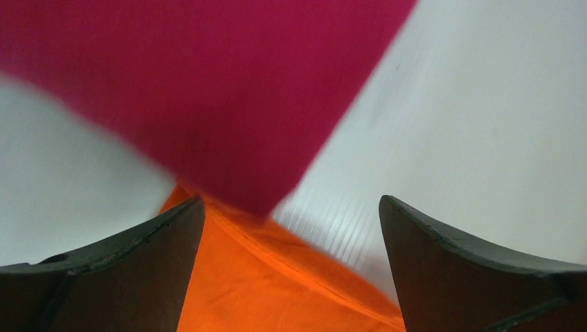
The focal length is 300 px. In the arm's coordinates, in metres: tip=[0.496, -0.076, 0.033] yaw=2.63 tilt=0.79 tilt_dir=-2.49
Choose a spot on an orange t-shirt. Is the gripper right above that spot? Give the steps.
Orange t-shirt: at (270, 286)
Where the gripper would land: (275, 191)
Gap right in the picture ≈ -0.003 m
Gap up in the picture ≈ -0.059 m
Picture right, in the arm's axes = (cos(yaw), sin(yaw)) = (cos(2.63), sin(2.63)) = (-0.872, 0.490)
Picture up, in the arm's axes = (-sin(yaw), cos(yaw)) = (-0.490, -0.872)
Move = gap right × picture right + gap up × picture up = -0.003 × (-0.872, 0.490) + (-0.059) × (-0.490, -0.872) = (0.032, 0.050) m
New position = tip + move = (0.496, -0.076) + (0.032, 0.050) = (0.528, -0.026) m
Length of the move = √(0.032² + 0.050²) = 0.059 m
Lined up (within 0.02 m)? 0.059 ≥ 0.02, so no
